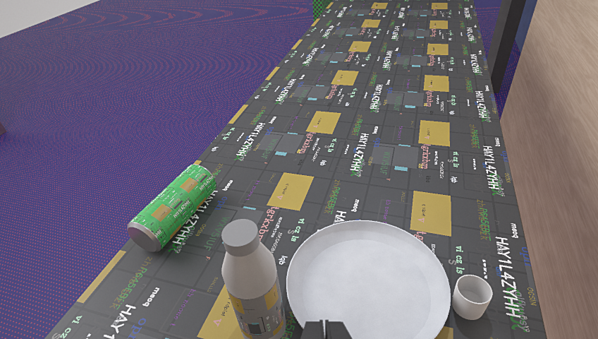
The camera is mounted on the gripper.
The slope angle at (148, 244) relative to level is 90°.
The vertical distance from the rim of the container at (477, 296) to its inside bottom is 26 mm.
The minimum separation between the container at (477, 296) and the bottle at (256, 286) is 180 mm.
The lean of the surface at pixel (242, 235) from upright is 90°.
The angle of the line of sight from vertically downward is 52°.
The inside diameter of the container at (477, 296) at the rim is 32 mm.
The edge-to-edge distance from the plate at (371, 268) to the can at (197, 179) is 166 mm.
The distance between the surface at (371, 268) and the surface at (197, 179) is 270 mm.
